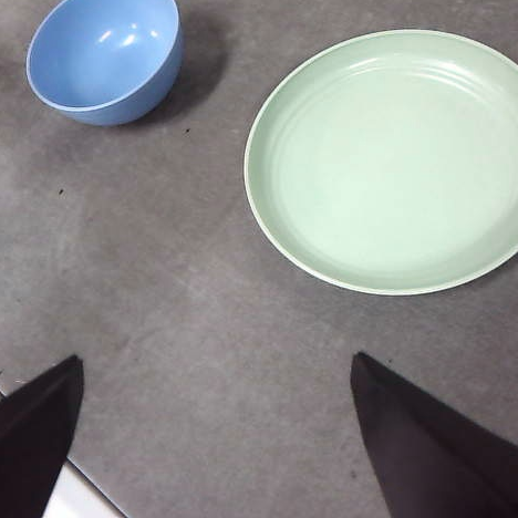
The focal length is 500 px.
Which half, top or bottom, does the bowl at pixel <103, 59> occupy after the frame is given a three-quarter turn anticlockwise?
top
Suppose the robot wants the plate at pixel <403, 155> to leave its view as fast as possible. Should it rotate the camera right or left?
left
